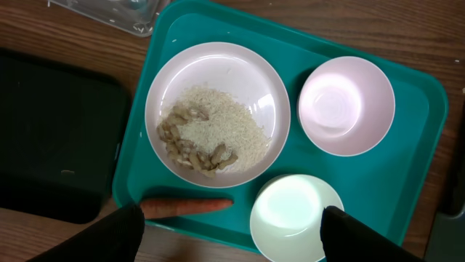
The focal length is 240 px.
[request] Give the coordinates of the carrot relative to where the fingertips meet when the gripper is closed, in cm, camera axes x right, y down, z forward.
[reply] -9.4, 6.3, 20.5
